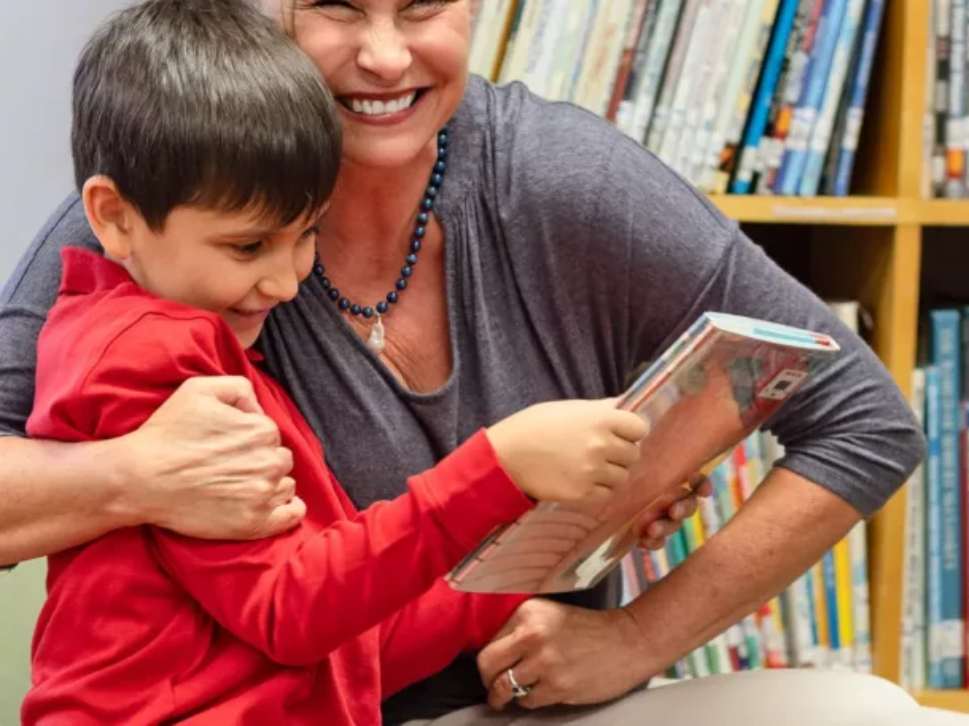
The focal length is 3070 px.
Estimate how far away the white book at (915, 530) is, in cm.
243.5
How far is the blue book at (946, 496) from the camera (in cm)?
243.5
